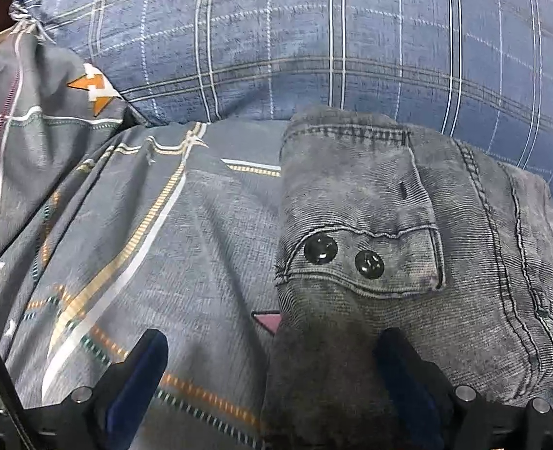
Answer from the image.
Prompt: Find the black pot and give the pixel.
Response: Not in view

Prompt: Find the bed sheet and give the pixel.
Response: column 184, row 259

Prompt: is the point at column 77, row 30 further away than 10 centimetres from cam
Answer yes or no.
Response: Yes

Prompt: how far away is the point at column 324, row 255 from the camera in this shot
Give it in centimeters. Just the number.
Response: 13.1

